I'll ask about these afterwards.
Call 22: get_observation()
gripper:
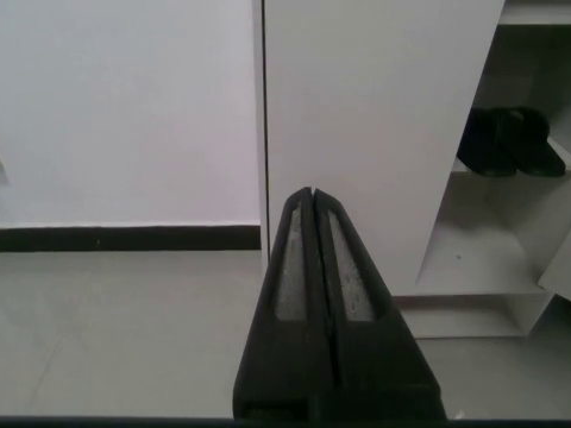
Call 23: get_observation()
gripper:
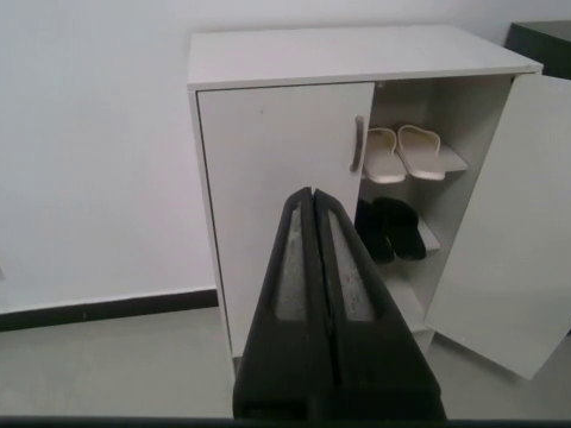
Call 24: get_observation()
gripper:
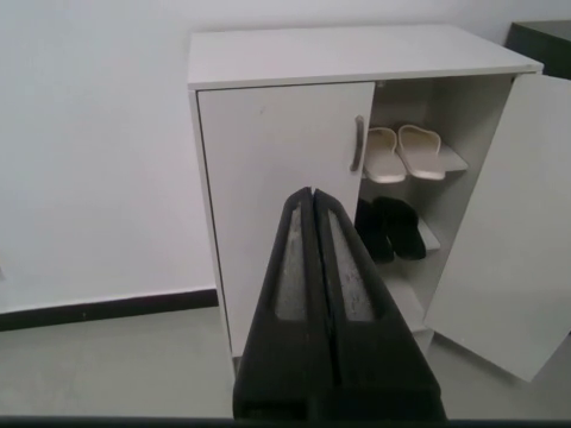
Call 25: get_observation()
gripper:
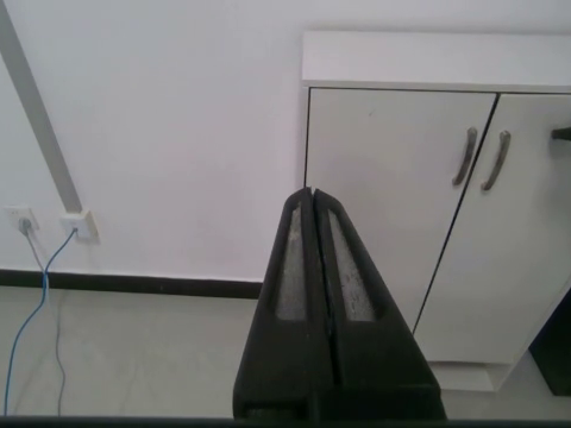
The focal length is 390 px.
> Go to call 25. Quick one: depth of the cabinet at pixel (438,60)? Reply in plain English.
Measured from the camera, the cabinet at pixel (438,60) is 65.6 centimetres away.
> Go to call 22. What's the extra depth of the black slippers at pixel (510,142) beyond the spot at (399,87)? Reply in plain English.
The distance from the camera to the black slippers at pixel (510,142) minus the distance to the spot at (399,87) comes out to 20.1 centimetres.
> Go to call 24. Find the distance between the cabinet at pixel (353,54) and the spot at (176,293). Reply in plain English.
The direct distance between the cabinet at pixel (353,54) and the spot at (176,293) works out to 91.1 centimetres.
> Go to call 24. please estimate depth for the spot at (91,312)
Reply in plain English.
In camera coordinates, the spot at (91,312) has a depth of 121.8 centimetres.
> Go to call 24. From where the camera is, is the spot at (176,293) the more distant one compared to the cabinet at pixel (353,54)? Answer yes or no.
Yes.
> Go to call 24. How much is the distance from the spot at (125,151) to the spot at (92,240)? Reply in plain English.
The direct distance between the spot at (125,151) and the spot at (92,240) works out to 30.6 centimetres.
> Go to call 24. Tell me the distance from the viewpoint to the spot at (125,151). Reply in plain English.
Along the camera's viewing axis, the spot at (125,151) is 93.1 centimetres out.
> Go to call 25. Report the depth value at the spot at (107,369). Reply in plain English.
Relative to the camera, the spot at (107,369) sits at a depth of 113.3 centimetres.
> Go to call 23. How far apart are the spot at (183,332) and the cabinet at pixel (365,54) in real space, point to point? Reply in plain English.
The actual distance between the spot at (183,332) and the cabinet at pixel (365,54) is close to 97.2 centimetres.
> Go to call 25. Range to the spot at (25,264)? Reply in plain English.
The distance between the camera and the spot at (25,264) comes out to 128.1 centimetres.
